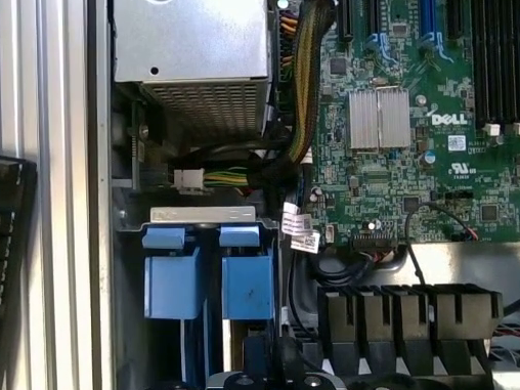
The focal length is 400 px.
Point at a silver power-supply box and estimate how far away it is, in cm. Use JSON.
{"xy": [189, 0], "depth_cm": 16.1}
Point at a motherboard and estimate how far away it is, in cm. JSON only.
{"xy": [441, 106], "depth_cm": 29.8}
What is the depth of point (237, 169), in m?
0.24
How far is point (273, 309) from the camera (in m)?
0.17
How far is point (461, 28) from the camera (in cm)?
29.4
